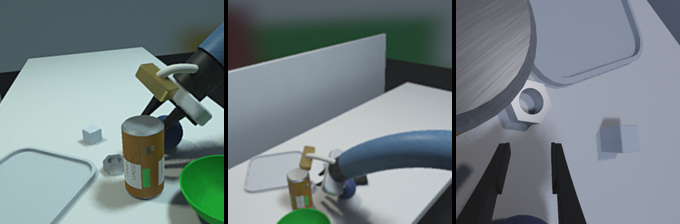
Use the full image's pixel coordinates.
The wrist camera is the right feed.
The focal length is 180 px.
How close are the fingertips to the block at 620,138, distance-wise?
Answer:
4.9 in
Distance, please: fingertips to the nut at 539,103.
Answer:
2.6 in
